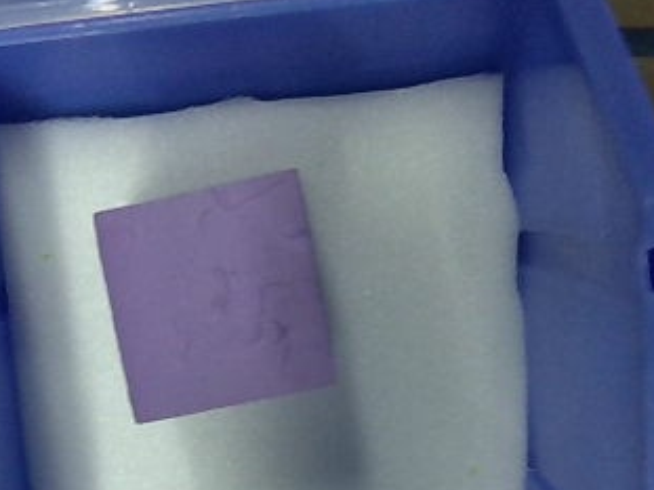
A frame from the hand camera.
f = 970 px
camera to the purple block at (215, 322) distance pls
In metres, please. 0.259 m.
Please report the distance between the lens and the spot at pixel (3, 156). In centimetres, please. 30.9 cm.
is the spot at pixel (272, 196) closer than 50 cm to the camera Yes.
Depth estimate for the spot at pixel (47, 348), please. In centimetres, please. 31.2 cm.
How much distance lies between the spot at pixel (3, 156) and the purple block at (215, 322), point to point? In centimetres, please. 10.1 cm.
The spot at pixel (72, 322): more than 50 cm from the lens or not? No.
